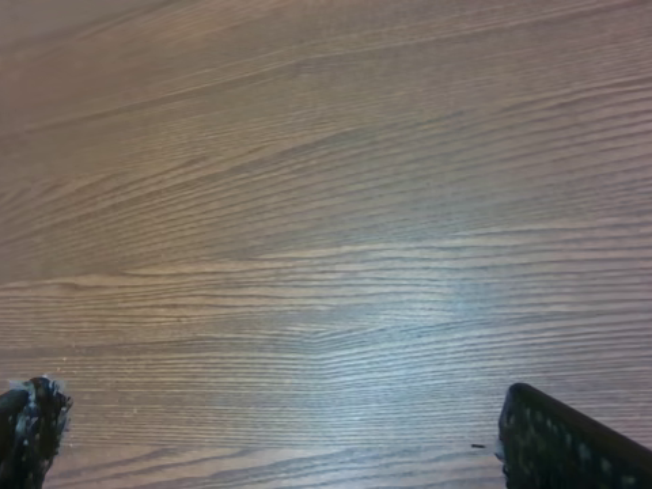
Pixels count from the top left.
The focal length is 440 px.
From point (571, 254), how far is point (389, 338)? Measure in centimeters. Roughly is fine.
15
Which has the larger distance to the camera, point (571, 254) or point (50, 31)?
point (50, 31)
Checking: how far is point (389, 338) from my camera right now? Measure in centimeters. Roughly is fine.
36
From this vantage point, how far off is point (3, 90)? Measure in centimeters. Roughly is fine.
58
